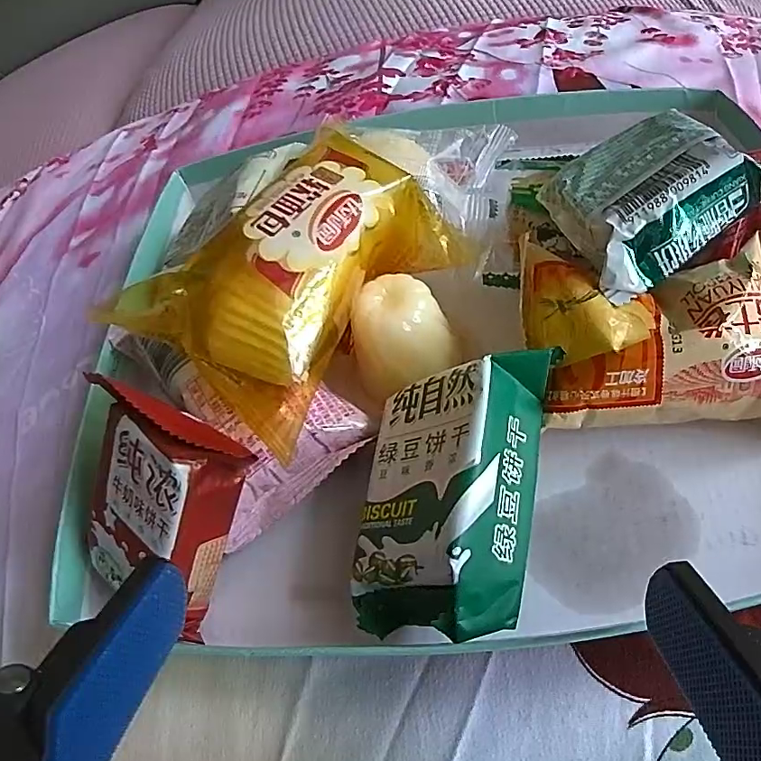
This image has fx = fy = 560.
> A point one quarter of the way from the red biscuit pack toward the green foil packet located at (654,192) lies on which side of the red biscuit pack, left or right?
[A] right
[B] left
A
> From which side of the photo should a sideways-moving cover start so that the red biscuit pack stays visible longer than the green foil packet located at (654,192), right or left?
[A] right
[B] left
A
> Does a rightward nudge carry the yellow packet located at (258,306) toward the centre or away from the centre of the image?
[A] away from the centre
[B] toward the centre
B
